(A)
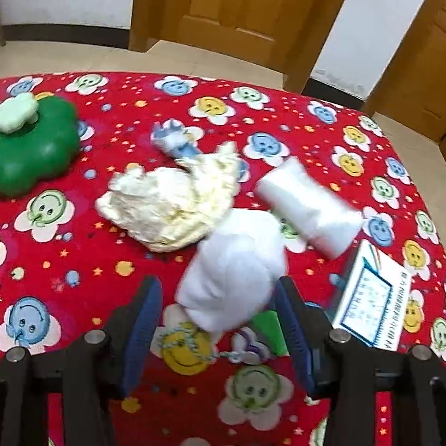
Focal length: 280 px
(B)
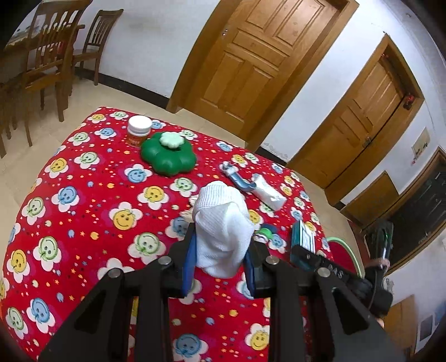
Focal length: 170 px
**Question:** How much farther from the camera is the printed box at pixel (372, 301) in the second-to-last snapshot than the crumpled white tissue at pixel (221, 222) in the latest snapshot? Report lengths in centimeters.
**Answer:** 4.7 cm

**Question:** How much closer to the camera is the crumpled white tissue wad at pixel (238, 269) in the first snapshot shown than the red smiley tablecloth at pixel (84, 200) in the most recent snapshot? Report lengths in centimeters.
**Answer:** 3.6 cm

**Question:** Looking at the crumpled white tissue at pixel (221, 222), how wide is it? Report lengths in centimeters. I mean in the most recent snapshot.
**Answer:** 3.7 cm

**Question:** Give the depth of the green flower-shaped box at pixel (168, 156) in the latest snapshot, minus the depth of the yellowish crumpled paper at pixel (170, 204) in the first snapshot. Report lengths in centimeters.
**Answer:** 11.7 cm

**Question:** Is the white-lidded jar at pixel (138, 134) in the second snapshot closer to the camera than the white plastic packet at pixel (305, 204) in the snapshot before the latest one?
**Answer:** No

